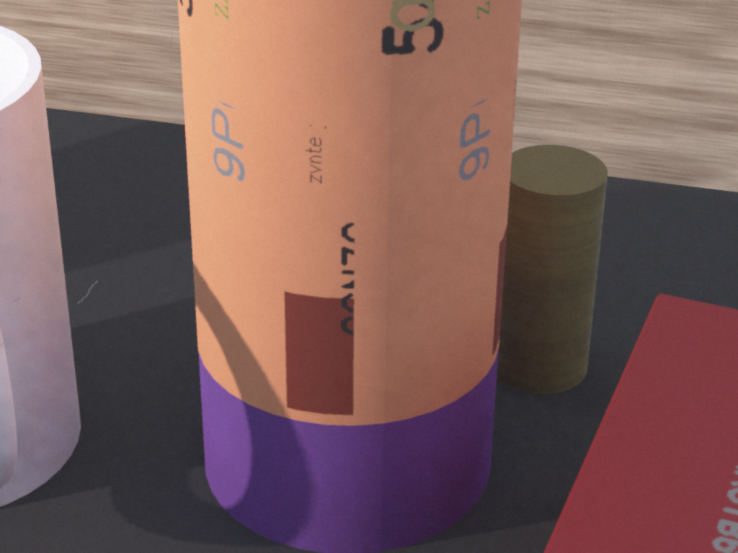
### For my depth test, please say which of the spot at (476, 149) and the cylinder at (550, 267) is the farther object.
cylinder at (550, 267)

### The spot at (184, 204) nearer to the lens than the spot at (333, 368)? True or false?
False.

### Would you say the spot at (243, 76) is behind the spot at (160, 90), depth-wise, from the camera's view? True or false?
False.

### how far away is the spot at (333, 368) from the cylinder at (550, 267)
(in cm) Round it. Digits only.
9

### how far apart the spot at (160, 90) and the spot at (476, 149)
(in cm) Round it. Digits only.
55

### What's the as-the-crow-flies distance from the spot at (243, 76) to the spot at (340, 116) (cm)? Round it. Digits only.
2

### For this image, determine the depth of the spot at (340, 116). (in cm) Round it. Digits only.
32

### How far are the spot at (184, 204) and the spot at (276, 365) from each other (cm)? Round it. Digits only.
18

